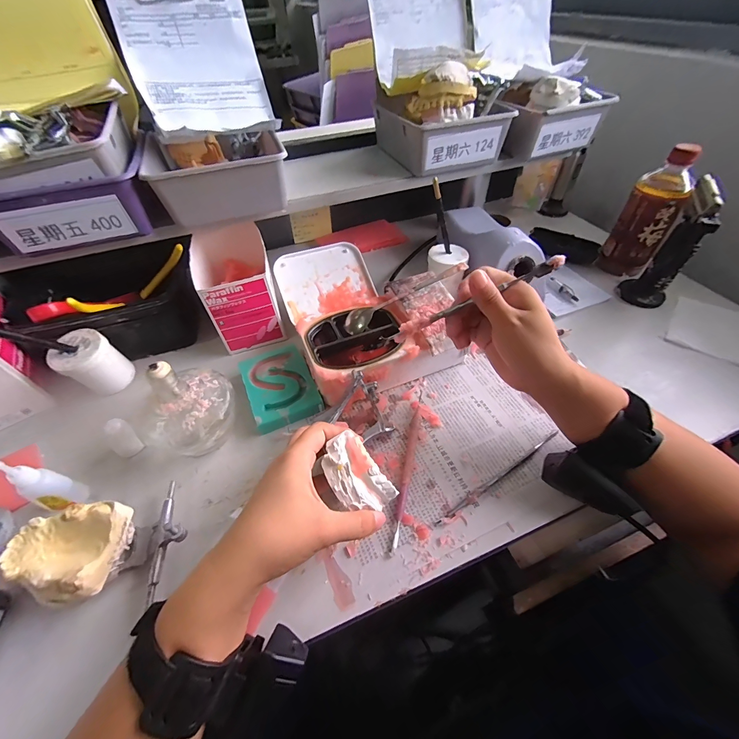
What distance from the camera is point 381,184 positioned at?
18.39 inches

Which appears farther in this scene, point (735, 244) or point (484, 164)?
point (735, 244)

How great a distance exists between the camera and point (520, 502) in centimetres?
31.1

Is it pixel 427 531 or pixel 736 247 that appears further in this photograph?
pixel 736 247

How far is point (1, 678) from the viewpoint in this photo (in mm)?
241

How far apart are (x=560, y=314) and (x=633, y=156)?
79.9 centimetres

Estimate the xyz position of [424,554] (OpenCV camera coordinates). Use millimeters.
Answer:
(48, 159, 284)

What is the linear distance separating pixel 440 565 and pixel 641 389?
0.43m

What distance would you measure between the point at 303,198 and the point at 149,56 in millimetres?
235

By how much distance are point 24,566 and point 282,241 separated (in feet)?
1.81

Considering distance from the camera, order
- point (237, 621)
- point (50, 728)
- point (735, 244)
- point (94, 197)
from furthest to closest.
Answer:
point (735, 244)
point (94, 197)
point (50, 728)
point (237, 621)

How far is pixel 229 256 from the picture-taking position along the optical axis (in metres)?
0.51

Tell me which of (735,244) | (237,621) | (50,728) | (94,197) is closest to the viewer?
(237,621)

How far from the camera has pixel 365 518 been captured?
0.778ft

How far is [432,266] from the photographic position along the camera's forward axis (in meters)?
0.47

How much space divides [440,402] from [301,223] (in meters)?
0.45

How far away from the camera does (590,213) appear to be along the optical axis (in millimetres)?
1152

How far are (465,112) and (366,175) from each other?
15.3 centimetres

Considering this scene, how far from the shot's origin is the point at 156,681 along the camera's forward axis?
7.31 inches

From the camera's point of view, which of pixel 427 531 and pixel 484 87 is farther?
pixel 484 87

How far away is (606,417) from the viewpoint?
0.28 meters

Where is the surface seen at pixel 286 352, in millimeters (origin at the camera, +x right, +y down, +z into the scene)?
(-105, -21, 416)

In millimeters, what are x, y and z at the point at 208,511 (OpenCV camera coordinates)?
(-153, 136, 314)
